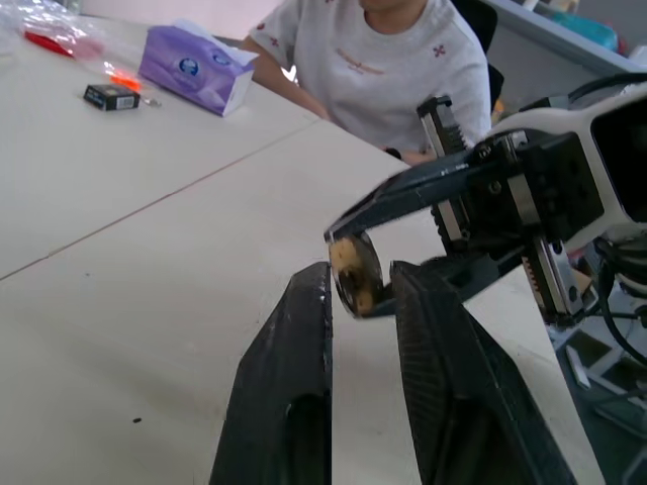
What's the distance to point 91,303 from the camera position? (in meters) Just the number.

0.214

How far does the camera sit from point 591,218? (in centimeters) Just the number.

15.6

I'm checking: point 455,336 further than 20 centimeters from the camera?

Nope.

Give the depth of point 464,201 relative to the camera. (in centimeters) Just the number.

16.3

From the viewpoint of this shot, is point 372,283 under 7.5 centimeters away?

Nope.

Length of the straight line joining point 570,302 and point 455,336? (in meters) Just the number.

0.105

